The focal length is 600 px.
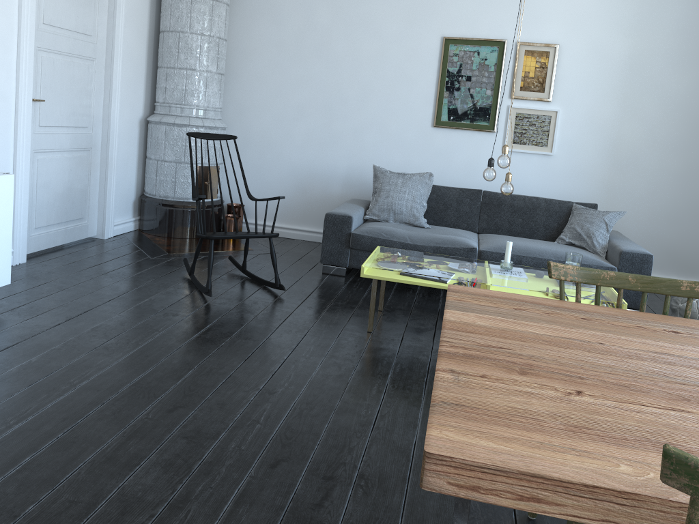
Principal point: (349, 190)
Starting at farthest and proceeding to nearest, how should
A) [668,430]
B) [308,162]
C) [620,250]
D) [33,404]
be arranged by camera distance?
[308,162] > [620,250] > [33,404] > [668,430]

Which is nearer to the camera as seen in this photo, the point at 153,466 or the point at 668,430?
the point at 668,430

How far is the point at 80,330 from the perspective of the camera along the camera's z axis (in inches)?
121

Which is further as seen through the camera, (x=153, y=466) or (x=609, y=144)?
(x=609, y=144)

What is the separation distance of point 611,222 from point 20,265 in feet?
14.1

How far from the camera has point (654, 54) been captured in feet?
16.7

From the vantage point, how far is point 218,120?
5.56m

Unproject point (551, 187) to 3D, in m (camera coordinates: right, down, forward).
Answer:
(1.81, -0.02, 5.37)

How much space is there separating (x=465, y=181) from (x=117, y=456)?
4.07 m

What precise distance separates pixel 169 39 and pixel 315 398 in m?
3.80

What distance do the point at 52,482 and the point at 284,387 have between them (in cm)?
102

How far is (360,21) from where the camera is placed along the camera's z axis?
557cm

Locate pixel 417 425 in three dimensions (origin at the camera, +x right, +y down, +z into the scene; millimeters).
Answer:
(275, 951, 2431)

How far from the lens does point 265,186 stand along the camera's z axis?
590 cm

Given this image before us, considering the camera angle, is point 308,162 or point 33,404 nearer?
point 33,404

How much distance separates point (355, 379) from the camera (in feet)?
9.21

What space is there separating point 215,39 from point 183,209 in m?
1.55

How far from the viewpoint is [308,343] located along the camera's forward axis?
3.20m

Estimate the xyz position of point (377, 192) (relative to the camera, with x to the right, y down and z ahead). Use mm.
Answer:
(232, 14, 5042)

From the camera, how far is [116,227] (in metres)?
5.27

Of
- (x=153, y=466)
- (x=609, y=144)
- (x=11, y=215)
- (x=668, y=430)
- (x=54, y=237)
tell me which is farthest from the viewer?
(x=609, y=144)

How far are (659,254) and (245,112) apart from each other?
157 inches

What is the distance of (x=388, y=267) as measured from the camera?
36.5ft
